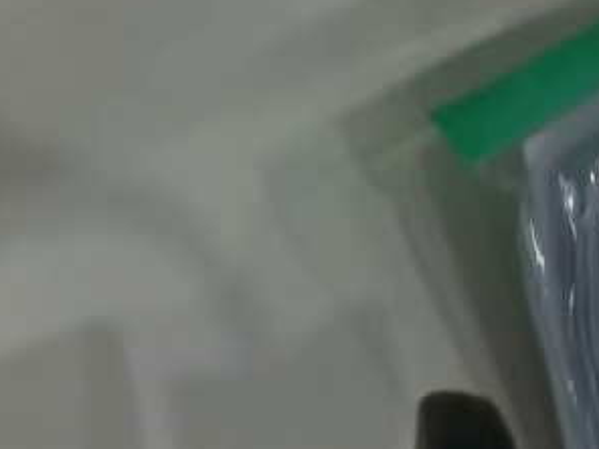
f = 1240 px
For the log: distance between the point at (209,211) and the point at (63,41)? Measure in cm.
3.7 cm

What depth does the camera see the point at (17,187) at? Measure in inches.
7.6 in

